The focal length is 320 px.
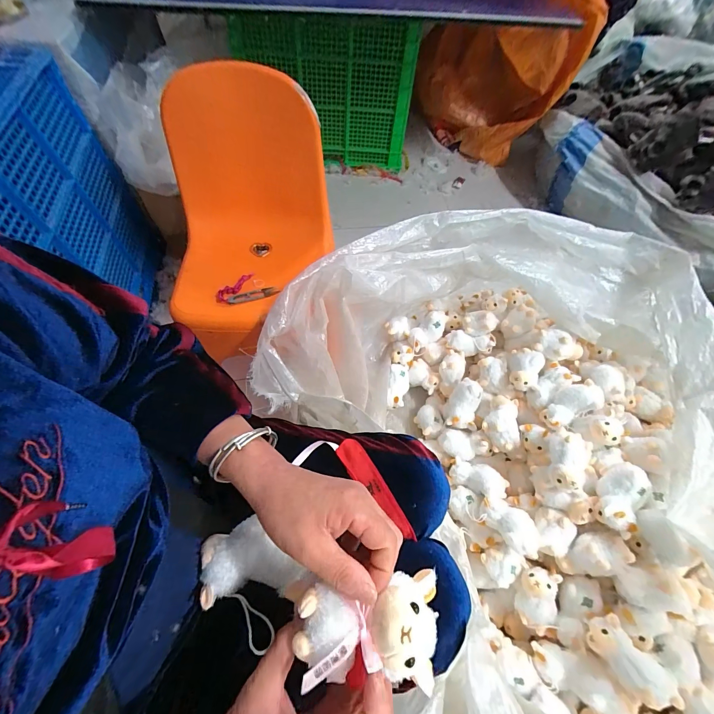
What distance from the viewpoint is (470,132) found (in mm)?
1406

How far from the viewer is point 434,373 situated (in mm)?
869

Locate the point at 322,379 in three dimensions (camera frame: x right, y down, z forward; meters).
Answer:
(-0.072, 0.047, 0.672)

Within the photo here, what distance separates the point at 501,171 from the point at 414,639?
175.5cm

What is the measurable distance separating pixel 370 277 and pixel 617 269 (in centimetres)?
59.8

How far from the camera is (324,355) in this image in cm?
67.1

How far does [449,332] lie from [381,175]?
870 millimetres

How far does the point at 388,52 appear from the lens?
107.1 cm

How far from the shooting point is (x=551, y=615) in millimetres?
566

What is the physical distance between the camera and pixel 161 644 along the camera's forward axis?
29.4 cm

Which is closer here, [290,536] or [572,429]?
[290,536]

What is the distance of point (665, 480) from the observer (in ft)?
1.936

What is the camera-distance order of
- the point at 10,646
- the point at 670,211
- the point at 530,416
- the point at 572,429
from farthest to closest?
the point at 670,211, the point at 530,416, the point at 572,429, the point at 10,646

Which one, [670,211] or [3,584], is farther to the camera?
[670,211]

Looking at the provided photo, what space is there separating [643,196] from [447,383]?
94.8cm

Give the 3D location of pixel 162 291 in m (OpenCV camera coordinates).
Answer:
(-0.607, -0.206, 1.006)

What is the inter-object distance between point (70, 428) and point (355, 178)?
1.383 metres

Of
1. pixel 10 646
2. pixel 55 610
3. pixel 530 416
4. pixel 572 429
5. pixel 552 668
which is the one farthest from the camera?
pixel 530 416

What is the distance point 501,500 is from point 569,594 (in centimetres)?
17.8

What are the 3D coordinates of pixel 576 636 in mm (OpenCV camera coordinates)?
(377, 480, 552)

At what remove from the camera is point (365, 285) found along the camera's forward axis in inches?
23.56

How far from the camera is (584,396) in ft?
2.252

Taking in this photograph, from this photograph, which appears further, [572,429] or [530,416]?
[530,416]
